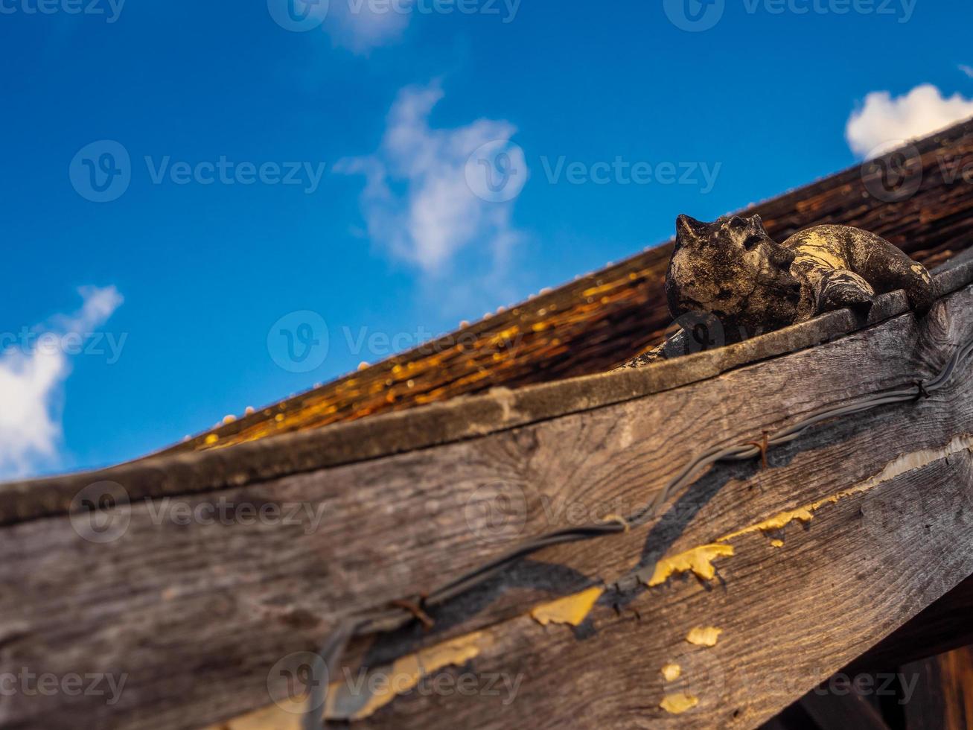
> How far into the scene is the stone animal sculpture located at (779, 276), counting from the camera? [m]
approximately 1.033 m
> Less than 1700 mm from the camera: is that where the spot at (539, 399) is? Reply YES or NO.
YES
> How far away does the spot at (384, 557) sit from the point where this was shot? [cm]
approximately 65.0 cm
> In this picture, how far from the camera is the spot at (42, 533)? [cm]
approximately 58.5 cm
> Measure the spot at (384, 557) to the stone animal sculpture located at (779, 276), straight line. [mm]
approximately 565 mm
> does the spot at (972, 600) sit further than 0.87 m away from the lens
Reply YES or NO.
YES
